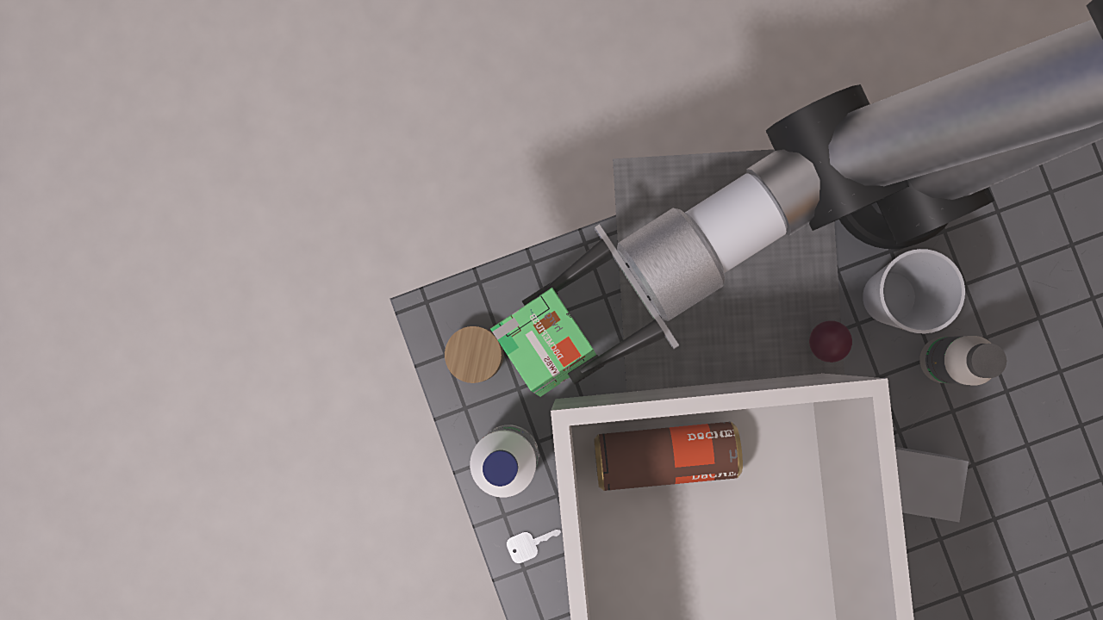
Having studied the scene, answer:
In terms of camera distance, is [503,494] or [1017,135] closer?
[1017,135]

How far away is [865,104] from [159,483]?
4.004 feet

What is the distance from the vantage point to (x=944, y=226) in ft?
3.41

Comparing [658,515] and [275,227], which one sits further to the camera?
[275,227]

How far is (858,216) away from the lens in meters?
1.04

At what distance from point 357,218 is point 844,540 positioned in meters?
0.96

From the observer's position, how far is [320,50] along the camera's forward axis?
170.0cm

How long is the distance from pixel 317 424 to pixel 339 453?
5.4 centimetres

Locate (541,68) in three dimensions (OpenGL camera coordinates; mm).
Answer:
(-15, 371, -1692)

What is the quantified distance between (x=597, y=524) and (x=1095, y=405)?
493 mm

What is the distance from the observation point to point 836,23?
1685 mm

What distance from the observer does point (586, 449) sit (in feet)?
3.50

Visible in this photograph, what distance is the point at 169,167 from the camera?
5.567 feet

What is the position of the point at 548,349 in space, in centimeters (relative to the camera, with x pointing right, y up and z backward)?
(-0.3, -3.3, -92.2)

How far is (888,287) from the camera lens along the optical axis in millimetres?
1066

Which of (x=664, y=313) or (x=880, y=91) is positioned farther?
(x=880, y=91)

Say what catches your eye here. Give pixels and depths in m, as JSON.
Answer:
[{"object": "cup", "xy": [916, 292], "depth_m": 1.061}, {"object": "bottle", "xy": [504, 461], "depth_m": 0.942}]

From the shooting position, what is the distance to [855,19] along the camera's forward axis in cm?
168.5
